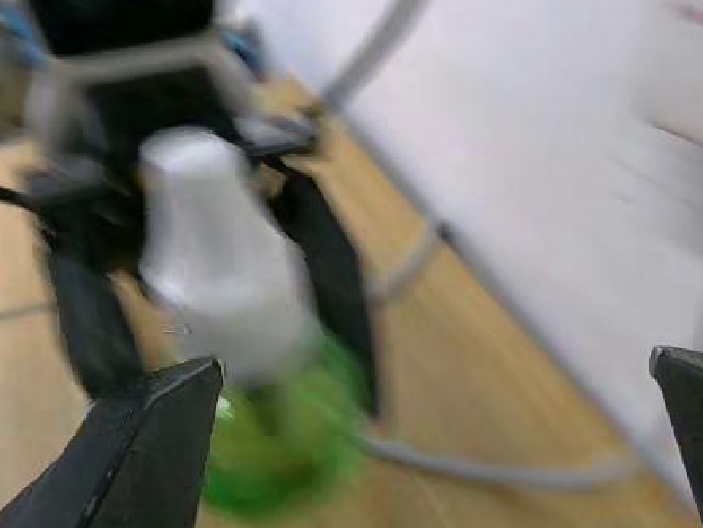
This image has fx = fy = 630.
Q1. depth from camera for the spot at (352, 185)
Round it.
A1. 46 centimetres

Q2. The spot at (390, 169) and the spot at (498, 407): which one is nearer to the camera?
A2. The spot at (498, 407)

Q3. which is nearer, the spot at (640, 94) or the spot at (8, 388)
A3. The spot at (640, 94)

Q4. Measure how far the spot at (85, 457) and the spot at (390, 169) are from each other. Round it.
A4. 44 centimetres

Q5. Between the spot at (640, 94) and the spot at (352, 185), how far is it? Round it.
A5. 29 centimetres

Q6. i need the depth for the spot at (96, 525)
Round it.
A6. 6 centimetres

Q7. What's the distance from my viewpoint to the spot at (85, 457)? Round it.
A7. 7 centimetres

